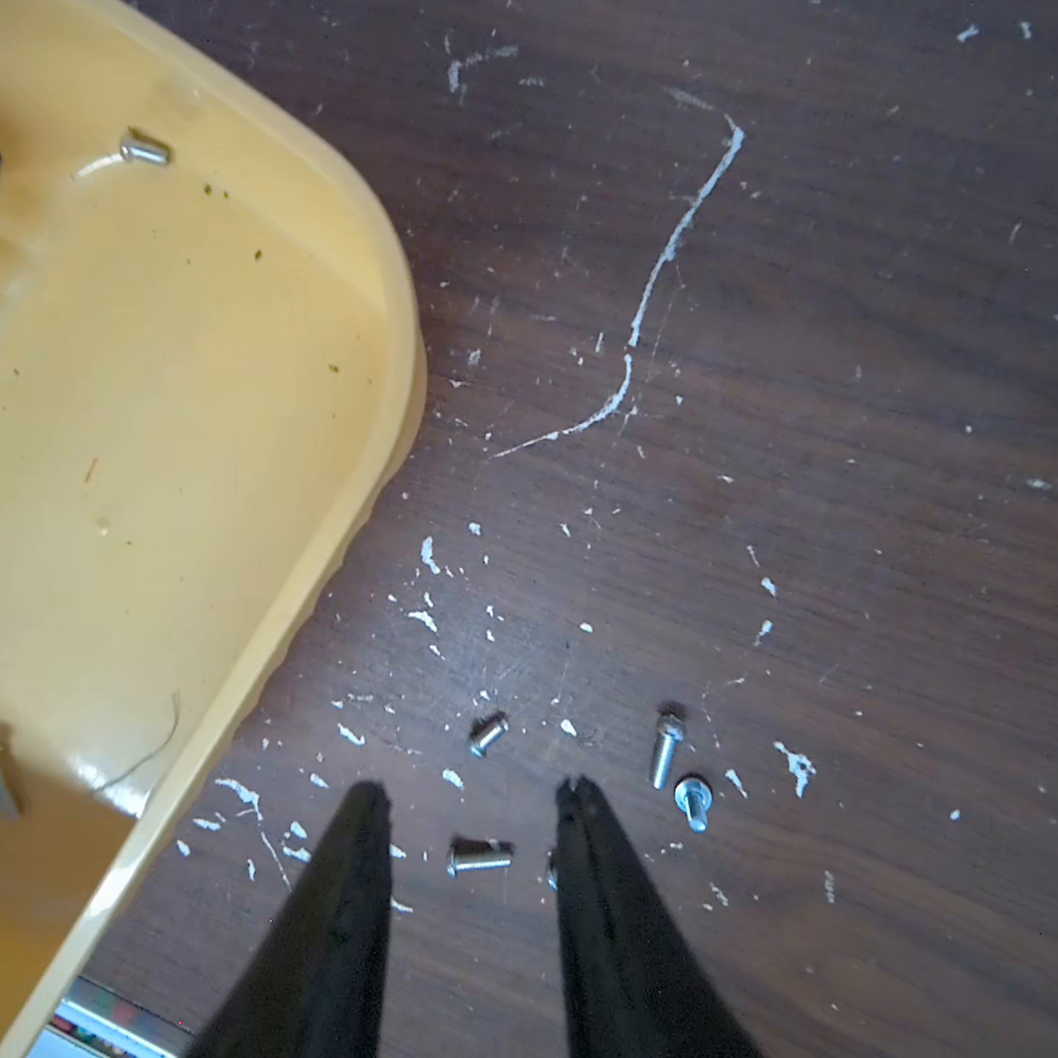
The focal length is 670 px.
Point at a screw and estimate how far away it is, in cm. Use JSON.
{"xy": [670, 725], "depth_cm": 22.1}
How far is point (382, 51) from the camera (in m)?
0.22
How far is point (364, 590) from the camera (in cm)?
24.1
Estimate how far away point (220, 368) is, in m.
0.23
